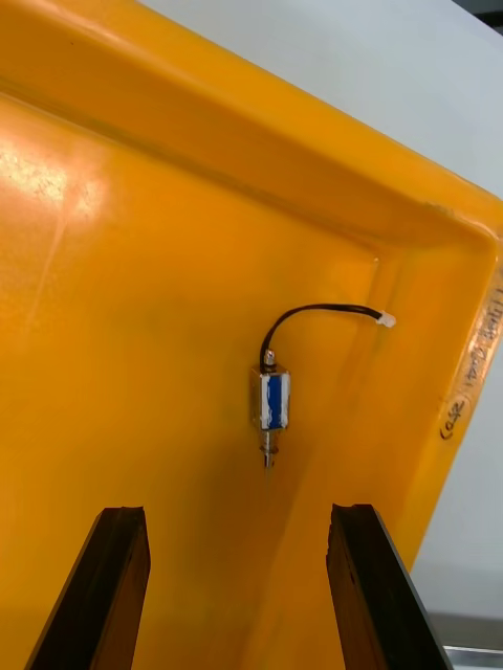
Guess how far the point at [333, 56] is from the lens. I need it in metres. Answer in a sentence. Its depth is about 0.197 m.
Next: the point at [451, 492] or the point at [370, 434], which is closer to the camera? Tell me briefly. The point at [370, 434].
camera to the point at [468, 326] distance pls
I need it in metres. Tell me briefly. About 0.157 m from the camera.
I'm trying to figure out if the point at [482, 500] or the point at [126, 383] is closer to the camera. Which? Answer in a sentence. It looks like the point at [126, 383] is nearer.
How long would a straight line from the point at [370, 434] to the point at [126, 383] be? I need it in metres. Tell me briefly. Straight line: 0.114 m.
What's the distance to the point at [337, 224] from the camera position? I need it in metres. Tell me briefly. Approximately 0.195 m.
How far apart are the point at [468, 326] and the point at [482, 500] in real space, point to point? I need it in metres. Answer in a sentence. They're about 0.173 m apart.
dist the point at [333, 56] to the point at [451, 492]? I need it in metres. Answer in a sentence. I'd say 0.259 m.
